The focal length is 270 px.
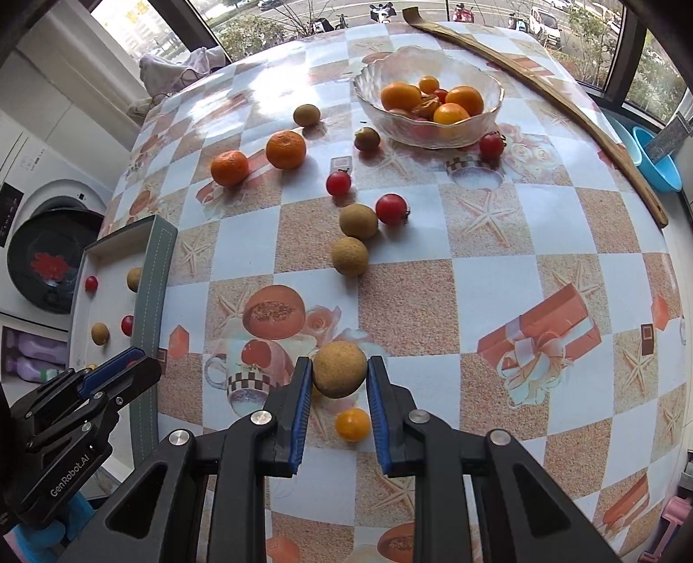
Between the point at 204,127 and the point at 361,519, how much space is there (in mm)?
481

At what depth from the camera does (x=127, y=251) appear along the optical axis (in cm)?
27.2

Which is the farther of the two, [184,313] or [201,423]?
[184,313]

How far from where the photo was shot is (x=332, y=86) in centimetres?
26.9

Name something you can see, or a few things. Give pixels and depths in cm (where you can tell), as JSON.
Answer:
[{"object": "blue basin", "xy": [656, 162]}, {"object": "wooden strip", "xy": [558, 102]}, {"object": "tray", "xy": [156, 278], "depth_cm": 22.2}, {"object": "yellow tomato", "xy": [352, 424], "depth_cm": 14.6}, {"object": "brown longan", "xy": [339, 369], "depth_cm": 10.9}, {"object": "glass bowl", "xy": [434, 131]}]

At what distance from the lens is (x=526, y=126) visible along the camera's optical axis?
195 mm

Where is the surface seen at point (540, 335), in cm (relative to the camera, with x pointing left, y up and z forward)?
(-13.0, -3.4, 14.6)

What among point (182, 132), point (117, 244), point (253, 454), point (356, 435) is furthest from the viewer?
point (182, 132)

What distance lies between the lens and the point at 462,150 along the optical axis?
202 mm

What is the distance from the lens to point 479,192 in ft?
0.613

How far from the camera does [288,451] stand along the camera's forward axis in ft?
0.209

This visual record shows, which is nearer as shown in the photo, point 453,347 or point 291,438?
point 291,438

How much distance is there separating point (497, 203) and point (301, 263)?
0.521ft

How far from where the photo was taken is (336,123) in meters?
0.245

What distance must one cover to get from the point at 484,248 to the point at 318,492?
0.680 ft

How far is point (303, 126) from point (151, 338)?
10.20 inches

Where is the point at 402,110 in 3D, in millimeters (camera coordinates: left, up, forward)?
(-49, 150, 202)

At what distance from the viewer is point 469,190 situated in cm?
18.9
